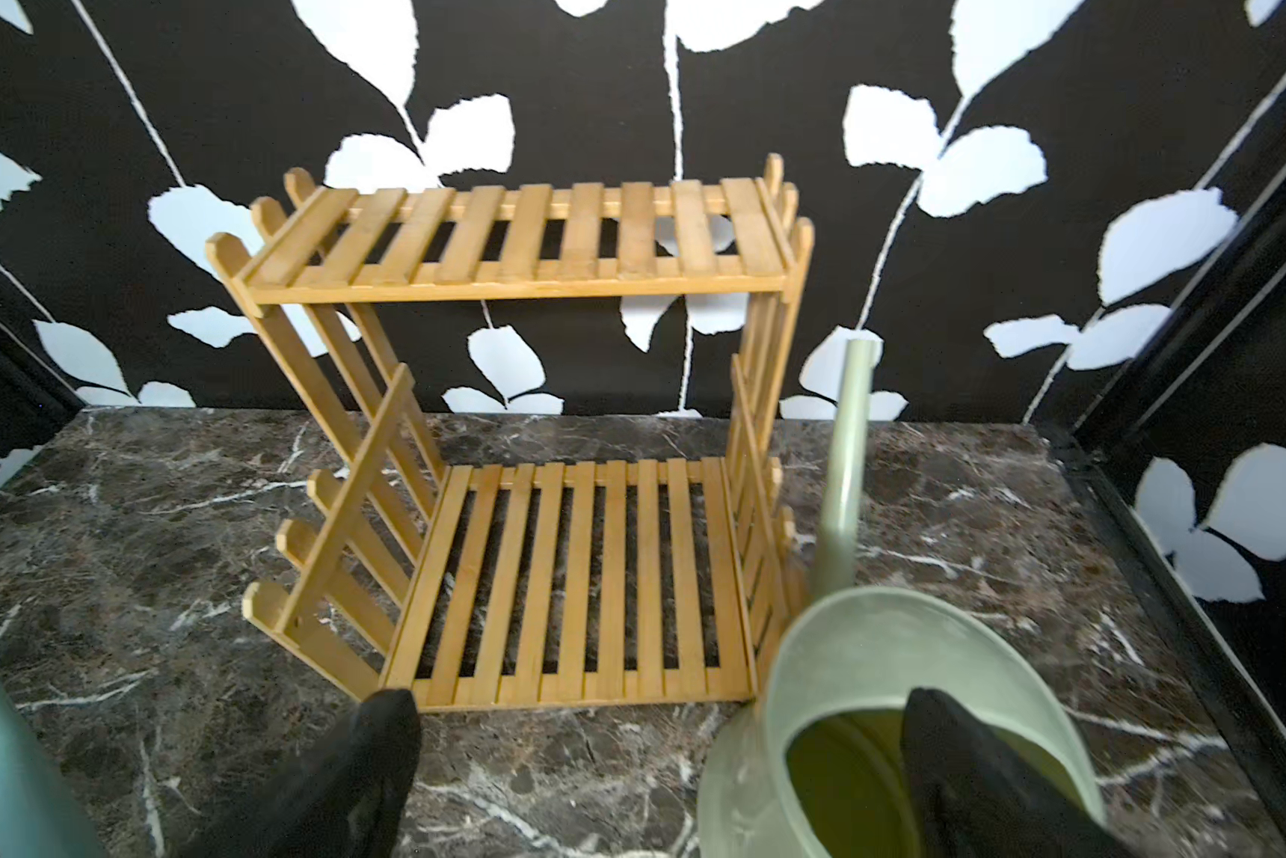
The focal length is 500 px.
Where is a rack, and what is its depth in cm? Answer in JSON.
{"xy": [652, 610], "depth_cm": 41.0}
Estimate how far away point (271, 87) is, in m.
0.373
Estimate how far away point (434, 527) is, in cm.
46.2
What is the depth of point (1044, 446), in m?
0.542
